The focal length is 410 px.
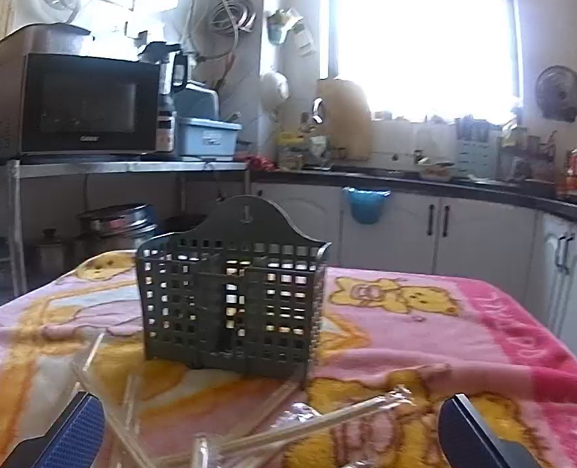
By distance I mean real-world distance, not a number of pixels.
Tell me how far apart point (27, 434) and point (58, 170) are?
80.7cm

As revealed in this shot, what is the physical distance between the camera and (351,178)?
1.68 meters

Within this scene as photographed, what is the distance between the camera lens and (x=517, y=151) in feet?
5.97

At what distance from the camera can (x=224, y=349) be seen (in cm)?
37.6

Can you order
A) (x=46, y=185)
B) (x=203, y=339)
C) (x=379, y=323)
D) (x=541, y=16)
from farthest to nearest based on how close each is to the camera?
(x=541, y=16)
(x=46, y=185)
(x=379, y=323)
(x=203, y=339)

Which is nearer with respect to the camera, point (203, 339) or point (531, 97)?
point (203, 339)

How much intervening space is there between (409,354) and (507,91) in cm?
210.9

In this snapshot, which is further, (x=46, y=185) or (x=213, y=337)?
(x=46, y=185)

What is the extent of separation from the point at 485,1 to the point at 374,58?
0.80m

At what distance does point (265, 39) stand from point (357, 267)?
131.5cm

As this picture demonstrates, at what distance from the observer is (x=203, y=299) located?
0.37 m

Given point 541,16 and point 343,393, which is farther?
point 541,16

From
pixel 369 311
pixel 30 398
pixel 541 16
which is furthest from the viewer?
pixel 541 16

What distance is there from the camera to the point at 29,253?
110.1cm

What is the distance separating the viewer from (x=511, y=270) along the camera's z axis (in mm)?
1482

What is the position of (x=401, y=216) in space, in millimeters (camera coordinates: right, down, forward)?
(457, -78, 1631)

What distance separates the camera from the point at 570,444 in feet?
0.81

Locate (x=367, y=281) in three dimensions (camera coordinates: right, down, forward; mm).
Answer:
(140, 82, 715)

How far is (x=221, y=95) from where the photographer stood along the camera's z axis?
2.11 meters

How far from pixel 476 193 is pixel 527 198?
0.22m

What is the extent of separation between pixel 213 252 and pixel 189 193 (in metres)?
1.62

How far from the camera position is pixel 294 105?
2.29 metres

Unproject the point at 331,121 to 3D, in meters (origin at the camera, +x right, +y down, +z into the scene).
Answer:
(0.234, -0.623, 2.201)
